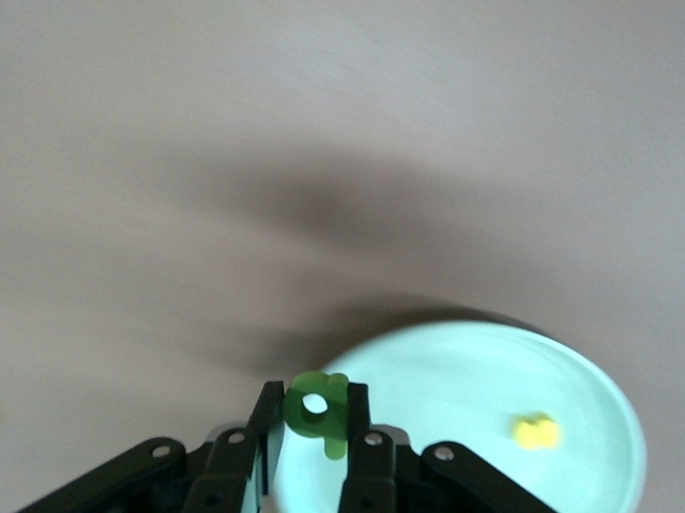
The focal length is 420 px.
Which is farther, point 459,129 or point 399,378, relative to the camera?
point 399,378

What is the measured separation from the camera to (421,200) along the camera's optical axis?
20.5cm

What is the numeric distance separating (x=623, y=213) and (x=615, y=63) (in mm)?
70

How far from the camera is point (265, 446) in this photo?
0.402 feet

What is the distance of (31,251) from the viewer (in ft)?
0.724

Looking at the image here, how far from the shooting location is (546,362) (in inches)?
8.53

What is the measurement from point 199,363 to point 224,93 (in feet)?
0.486

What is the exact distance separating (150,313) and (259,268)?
69 millimetres

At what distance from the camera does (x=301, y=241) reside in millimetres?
213

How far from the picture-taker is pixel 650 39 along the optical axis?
179mm

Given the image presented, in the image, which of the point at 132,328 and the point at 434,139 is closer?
the point at 434,139

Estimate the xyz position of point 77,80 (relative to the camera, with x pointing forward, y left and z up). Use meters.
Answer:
(0.193, 0.126, 0.084)

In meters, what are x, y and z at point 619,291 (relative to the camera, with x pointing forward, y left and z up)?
(0.215, -0.143, -0.017)

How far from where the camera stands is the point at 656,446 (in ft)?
0.797

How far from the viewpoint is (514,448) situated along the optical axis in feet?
0.793

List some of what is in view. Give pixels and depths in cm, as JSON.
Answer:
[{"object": "green plate", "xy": [482, 397], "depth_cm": 23.2}]

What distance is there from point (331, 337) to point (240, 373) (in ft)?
0.192

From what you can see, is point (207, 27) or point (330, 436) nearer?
point (330, 436)
